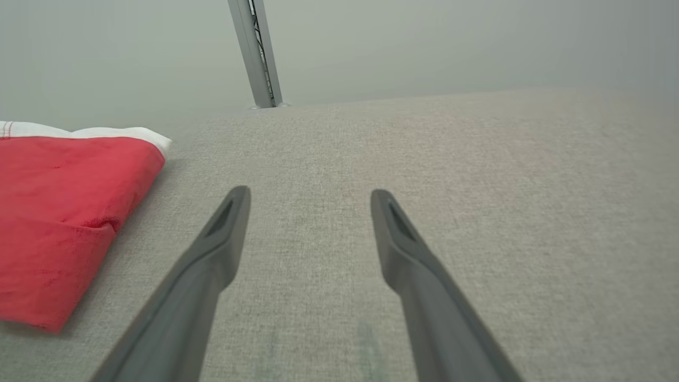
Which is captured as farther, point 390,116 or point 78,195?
point 390,116

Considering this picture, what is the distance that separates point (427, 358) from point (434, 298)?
0.041ft

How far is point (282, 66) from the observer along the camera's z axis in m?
0.617

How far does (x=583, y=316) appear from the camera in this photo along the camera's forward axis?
15.5 centimetres

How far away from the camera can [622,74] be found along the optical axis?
0.594 meters

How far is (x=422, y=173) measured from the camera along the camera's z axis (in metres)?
0.243

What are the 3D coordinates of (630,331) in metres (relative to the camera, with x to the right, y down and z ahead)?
(0.135, 0.065, 0.149)

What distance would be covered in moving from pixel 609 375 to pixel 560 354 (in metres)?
0.019

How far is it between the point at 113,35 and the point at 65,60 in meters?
0.147

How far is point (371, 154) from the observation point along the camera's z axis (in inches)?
10.56

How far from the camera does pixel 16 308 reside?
5.43 inches

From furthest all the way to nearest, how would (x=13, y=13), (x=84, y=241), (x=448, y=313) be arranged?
(x=13, y=13), (x=84, y=241), (x=448, y=313)

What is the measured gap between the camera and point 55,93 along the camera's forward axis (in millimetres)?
647

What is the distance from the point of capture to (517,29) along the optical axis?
0.557m

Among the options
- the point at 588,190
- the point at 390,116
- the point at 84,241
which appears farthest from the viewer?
the point at 390,116

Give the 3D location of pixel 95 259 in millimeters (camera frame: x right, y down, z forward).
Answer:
(-151, 43, 176)

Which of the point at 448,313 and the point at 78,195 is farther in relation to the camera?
the point at 78,195

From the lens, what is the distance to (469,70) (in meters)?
0.608

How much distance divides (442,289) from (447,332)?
1.0cm

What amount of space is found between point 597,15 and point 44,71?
112.2 cm

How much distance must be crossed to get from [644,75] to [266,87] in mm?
741

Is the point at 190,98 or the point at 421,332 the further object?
the point at 190,98

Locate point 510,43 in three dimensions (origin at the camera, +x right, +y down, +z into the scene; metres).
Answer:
(0.313, -0.272, 0.573)
